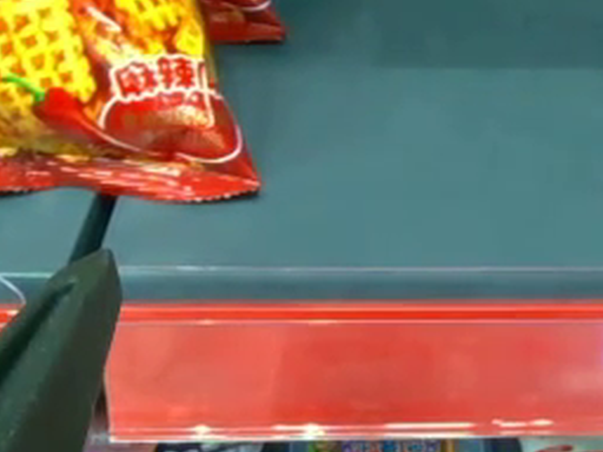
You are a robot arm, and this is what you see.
[request] is the red price rail at x=413, y=370 closer than 0.3 m to the camera
[reply] yes
[request] what is distance of the spot at pixel x=415, y=394 to the camera
[reply] approx. 0.208 m
[request] More than 0.52 m between the camera and the spot at pixel x=210, y=114?
[reply] no
[request] Distance of the spot at pixel x=38, y=246 relative to the red price rail at x=413, y=370?
[reply] approx. 0.108 m
[request] Under 0.34 m from the camera, the spot at pixel x=76, y=208?
[reply] yes
[request] Quick check: how far is the spot at pixel x=427, y=377 from the spot at pixel x=142, y=184?
[reply] approx. 0.101 m
